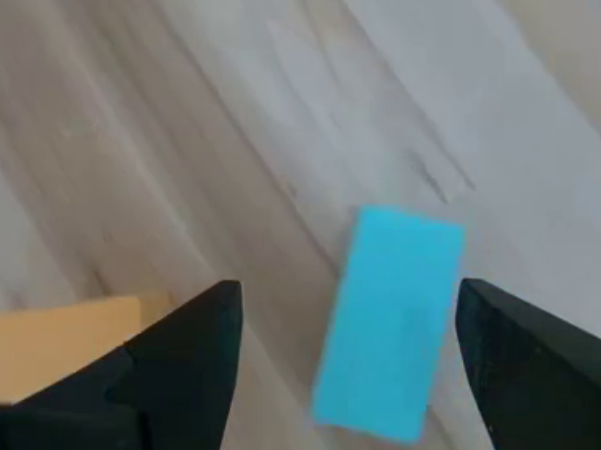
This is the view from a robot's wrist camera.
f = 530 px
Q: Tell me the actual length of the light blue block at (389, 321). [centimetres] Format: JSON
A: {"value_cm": 6.0}
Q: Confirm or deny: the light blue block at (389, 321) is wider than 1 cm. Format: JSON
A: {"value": true}
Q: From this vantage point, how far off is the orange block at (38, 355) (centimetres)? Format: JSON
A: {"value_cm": 14.5}
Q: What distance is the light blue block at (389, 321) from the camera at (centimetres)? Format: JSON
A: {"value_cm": 14.2}
